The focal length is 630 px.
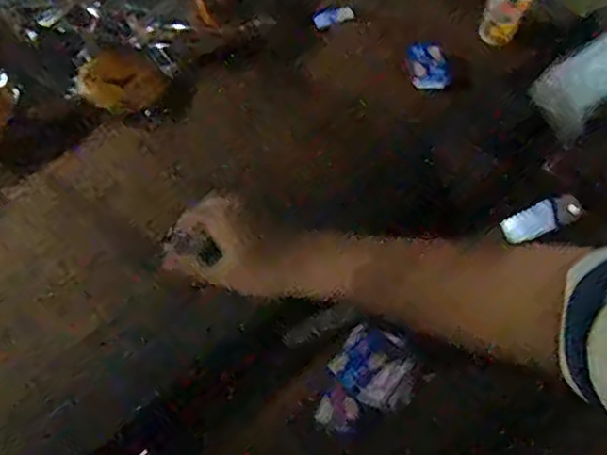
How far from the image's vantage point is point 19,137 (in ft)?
2.433

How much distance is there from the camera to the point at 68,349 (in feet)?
2.115

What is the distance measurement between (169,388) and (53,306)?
0.515ft

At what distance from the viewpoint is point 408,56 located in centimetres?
79.6

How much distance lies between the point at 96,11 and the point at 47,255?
312mm

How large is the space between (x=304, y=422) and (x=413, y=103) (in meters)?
0.412

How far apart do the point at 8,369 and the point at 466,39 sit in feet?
2.030

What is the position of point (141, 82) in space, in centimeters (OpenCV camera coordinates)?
(-18.9, -17.3, 77.1)

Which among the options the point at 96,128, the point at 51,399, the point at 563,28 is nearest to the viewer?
the point at 51,399

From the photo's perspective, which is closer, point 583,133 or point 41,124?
point 583,133

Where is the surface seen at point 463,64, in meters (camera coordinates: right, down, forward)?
(0.198, -0.202, 0.759)

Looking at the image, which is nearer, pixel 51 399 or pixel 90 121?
pixel 51 399

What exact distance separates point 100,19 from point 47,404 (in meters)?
0.444

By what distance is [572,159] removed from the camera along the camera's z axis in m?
0.666

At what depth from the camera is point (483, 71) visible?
29.35 inches

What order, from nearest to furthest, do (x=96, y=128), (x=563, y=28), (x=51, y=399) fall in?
(x=51, y=399)
(x=563, y=28)
(x=96, y=128)

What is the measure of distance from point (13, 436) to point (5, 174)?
0.291 meters

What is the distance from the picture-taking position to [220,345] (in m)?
0.621

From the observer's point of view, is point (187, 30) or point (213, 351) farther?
point (187, 30)

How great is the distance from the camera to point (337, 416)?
1.871ft

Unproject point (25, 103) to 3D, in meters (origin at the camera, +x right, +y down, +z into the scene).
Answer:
(-0.308, -0.140, 0.744)

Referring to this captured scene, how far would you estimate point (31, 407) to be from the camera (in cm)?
60.7

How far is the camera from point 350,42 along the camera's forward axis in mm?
819
